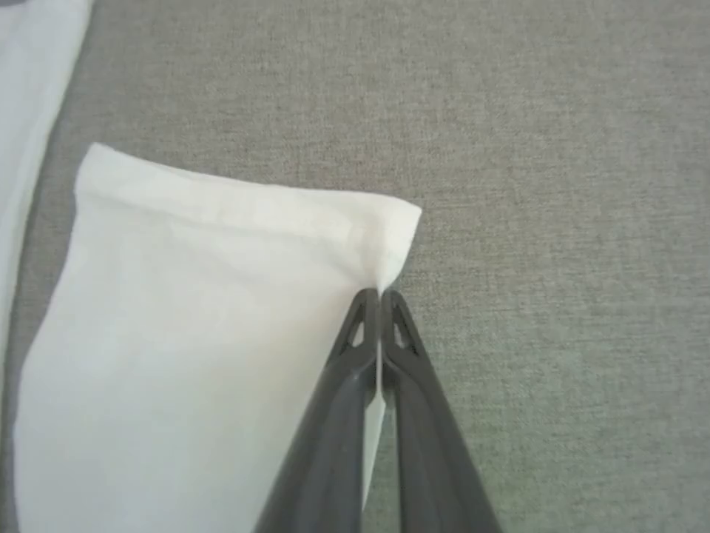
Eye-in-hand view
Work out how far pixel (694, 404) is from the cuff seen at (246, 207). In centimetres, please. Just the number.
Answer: 15.9
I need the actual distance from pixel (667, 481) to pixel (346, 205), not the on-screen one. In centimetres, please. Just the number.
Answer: 13.4
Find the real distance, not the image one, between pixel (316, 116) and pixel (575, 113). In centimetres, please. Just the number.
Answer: 9.2
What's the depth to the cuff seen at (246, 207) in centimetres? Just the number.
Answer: 12.4
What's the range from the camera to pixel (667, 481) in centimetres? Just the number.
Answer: 10.8
